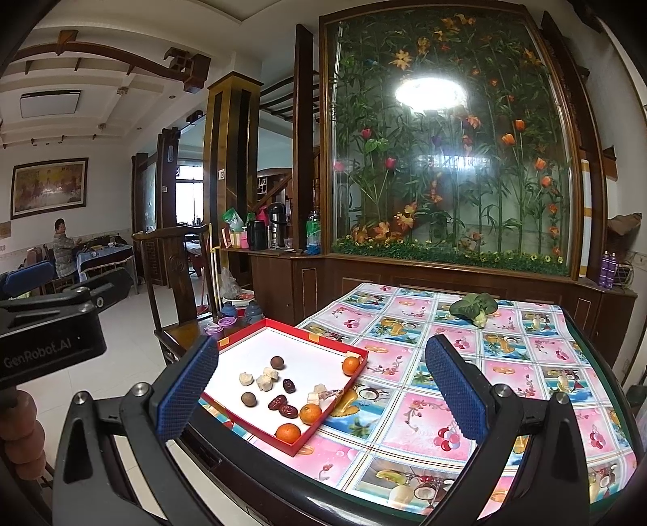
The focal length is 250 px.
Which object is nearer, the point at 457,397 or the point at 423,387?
the point at 457,397

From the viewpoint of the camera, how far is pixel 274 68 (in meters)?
2.38

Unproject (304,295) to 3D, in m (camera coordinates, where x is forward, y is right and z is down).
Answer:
(1.862, -0.119, 0.216)

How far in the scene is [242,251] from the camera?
1.99m

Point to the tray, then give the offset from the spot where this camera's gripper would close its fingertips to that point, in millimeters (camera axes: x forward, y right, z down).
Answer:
[315, 339], offset (388, -12, 118)

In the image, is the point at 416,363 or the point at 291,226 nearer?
the point at 416,363

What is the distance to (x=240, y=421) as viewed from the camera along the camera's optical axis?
28.0cm

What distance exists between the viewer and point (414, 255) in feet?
5.12

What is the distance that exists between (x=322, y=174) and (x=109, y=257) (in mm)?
3191

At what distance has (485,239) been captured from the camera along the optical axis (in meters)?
1.32

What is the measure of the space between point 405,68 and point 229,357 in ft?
6.38

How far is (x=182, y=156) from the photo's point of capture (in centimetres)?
434.4

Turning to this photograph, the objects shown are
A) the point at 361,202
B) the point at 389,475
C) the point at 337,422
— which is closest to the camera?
the point at 389,475

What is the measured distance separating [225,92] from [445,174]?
2.20m

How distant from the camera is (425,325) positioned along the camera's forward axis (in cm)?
62.1

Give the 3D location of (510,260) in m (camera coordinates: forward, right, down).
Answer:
(1.230, 1.187, -0.042)

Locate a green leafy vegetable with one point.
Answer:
(473, 305)

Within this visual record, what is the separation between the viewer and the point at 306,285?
6.040 feet

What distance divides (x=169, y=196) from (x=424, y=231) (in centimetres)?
355.9
